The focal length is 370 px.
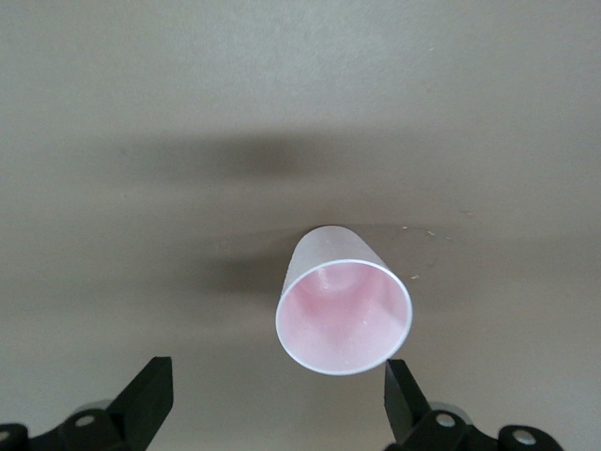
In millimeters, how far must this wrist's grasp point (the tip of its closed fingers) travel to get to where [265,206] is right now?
127

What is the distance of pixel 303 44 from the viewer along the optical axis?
0.228 m

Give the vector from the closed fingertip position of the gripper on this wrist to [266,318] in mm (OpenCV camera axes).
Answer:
(-20, 10, 131)

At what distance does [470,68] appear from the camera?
23.7cm

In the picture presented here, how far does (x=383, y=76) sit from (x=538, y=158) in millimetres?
129

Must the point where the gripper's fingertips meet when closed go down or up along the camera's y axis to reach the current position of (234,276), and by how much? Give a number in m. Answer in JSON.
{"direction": "up", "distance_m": 0.026}

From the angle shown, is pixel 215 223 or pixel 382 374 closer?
pixel 215 223

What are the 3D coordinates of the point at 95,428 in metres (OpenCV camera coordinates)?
(-0.058, 0.055, 0.100)

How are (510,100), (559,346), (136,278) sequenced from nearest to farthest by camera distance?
(510,100), (136,278), (559,346)

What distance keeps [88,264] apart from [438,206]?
10.42 inches

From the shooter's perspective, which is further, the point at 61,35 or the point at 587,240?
the point at 587,240

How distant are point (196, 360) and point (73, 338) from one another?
0.100 m

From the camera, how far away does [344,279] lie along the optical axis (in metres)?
0.279

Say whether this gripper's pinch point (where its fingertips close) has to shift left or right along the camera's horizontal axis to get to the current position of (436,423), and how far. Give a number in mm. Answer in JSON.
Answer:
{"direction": "right", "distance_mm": 48}

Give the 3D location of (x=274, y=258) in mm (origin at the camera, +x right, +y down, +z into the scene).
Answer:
(-22, 22, 278)

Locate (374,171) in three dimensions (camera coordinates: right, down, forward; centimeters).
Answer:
(5.0, -4.1, 25.8)

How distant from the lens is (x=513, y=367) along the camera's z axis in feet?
1.068

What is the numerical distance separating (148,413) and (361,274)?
0.592ft

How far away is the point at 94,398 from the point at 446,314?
1.022 feet

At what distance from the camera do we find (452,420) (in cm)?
10.3

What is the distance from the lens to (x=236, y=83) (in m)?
0.233

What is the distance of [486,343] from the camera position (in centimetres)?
31.5

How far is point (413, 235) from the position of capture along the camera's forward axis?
27.7cm

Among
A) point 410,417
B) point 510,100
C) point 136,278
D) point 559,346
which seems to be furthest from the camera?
point 559,346

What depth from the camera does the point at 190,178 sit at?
253 mm

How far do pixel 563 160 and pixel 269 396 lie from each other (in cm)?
30.2
